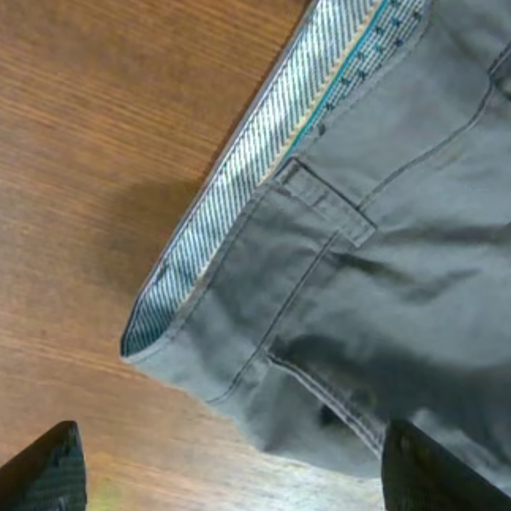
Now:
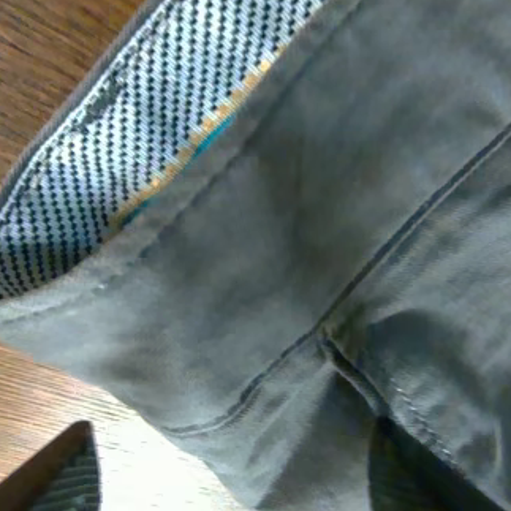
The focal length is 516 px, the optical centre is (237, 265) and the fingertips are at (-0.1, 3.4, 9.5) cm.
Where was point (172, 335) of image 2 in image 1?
[196, 358]
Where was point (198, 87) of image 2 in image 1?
[196, 260]
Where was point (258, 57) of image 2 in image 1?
[219, 244]
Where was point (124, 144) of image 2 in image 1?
[172, 286]
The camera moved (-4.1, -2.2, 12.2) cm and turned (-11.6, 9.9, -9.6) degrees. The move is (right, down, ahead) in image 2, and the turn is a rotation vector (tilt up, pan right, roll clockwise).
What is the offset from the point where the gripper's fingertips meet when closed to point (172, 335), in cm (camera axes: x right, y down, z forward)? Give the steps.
Same point in image 1: (196, 358)
Lens distortion: small
Without the rotation = (196, 358) rotated by (11.6, -9.9, 9.6) degrees = (99, 238)
Parallax in y = 238 - 335 = -97 px
Pixels from centre = 238 - 265 = -27 px
Depth = (focal length · move down - pixels from centre · move ahead) / parallax = (516 · (-2.2) - (-27) · 12.2) / (-97) = (-1135.2 - (-329.4)) / (-97) = -805.8 / (-97) = 8.3 cm
Right of the camera = (x - centre x) · depth / focal length = (172 - 237) · 8.3 / 516 = -1.0 cm
Down from the camera = (y - centre y) · depth / focal length = (335 - 265) · 8.3 / 516 = 1.1 cm
From the fingertips = (right, down, depth) - fingertips = (-1.0, 1.1, 8.3) - (-0.1, 3.4, 9.5) = (-0.9, -2.3, -1.2) cm
Is that point where the fingertips would close? no
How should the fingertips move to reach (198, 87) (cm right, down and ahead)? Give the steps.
Same point in image 1: (196, 260)
Lens distortion: small
Without the rotation = (196, 260) rotated by (11.6, -9.9, 9.6) degrees = (113, 137)
Parallax in x = 113 - 198 = -85 px
Pixels from centre = 113 - 237 = -124 px
Depth = (focal length · move right - pixels from centre · move ahead) / parallax = (516 · (-4.1) - (-124) · 12.2) / (-85) = (-2115.6 - (-1512.8)) / (-85) = -602.8 / (-85) = 7.1 cm
Right of the camera = (x - centre x) · depth / focal length = (198 - 237) · 7.1 / 516 = -0.5 cm
Down from the camera = (y - centre y) · depth / focal length = (87 - 265) · 7.1 / 516 = -2.4 cm
From the fingertips = (right, down, depth) - fingertips = (-0.5, -2.4, 7.1) - (-0.1, 3.4, 9.5) = (-0.4, -5.8, -2.4) cm
Is that point where the fingertips would close? no
